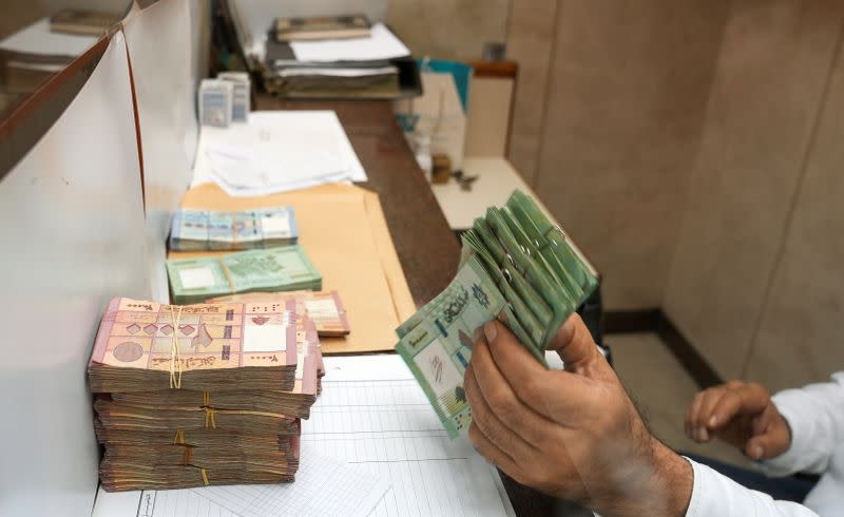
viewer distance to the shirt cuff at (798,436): 115.6 cm.
